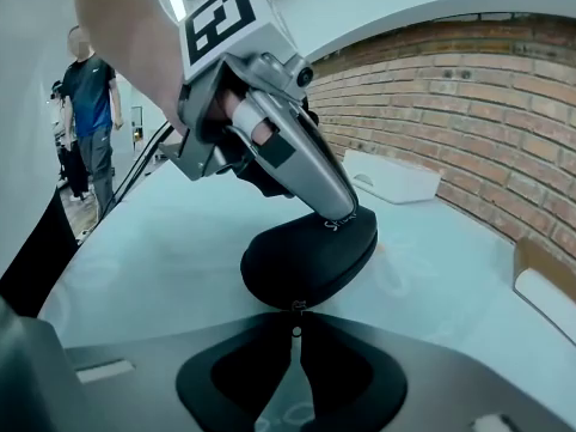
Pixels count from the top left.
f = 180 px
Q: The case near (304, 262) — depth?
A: It's 5.1 in away.
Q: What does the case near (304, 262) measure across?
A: I'd say 2.7 in.
